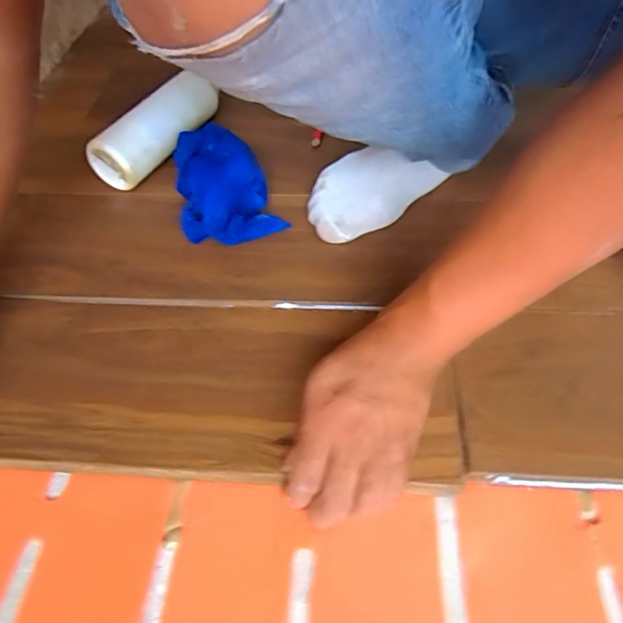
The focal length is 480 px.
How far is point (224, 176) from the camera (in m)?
0.479
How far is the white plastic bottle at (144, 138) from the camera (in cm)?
58.4
